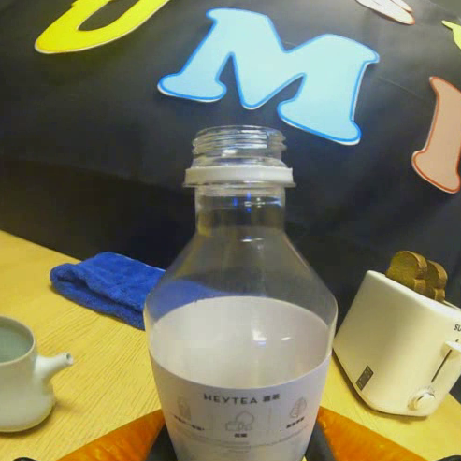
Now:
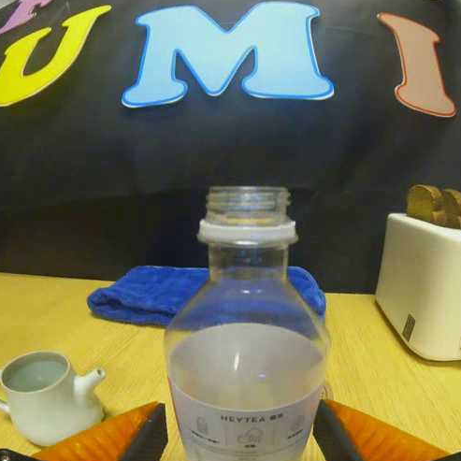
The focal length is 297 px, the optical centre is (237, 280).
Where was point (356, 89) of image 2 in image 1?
[379, 143]
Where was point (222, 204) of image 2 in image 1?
moved
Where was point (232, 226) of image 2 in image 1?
moved
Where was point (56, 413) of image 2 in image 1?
[6, 392]
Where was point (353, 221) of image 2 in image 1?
[335, 266]
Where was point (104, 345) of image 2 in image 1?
[59, 324]
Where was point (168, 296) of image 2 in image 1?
[138, 292]
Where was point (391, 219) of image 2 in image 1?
[369, 276]
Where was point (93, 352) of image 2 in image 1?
[46, 328]
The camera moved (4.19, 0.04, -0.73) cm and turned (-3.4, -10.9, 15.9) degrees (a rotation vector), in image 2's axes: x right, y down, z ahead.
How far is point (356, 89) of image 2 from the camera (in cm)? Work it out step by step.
Same point in image 1: (379, 143)
Lens distortion: too large to triangulate
Depth ≈ 39.1 cm
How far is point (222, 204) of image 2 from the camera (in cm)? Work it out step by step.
Same point in image 1: it moved, so can't triangulate
Depth ≈ 9.1 cm
